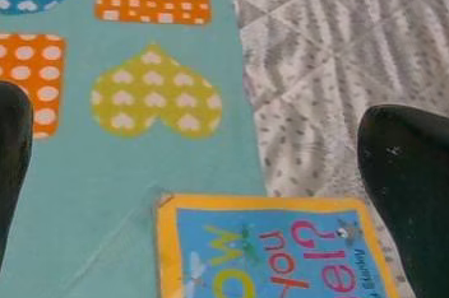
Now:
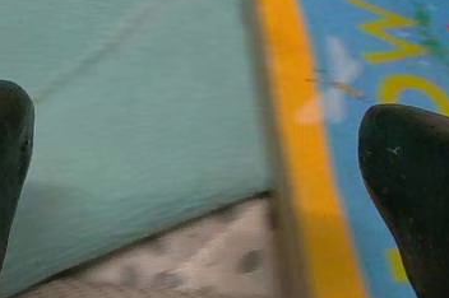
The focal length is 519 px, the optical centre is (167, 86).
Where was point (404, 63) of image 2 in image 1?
[230, 262]
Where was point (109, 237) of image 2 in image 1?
out of view
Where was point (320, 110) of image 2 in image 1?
[182, 294]
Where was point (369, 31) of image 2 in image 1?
[214, 245]
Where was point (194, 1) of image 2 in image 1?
[128, 238]
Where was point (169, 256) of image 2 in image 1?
out of view
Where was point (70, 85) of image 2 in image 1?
[71, 291]
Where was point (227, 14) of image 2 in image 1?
[144, 243]
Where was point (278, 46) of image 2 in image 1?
[166, 261]
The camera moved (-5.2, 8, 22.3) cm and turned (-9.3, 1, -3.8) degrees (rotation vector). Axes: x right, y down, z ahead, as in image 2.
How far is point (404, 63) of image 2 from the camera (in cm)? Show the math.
Match in image 1: (230, 262)
Lens distortion: small
With the camera's turn undone = (230, 262) rotated by (9.3, -1, 3.8) degrees = (210, 175)
Shift in x = 210 - 404 = -194 px
Pixels from centre = 210 - 167 = 43 px
Depth = (focal length * move right - pixels from centre * move ahead) / shift = (519 * (-5.2) - 43 * 22.3) / (-194) = (-2698.8 - 958.9) / (-194) = -3657.7 / (-194) = 18.9 cm
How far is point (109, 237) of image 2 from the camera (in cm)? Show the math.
Match in image 1: out of view, so can't triangulate
Depth: about 13.5 cm
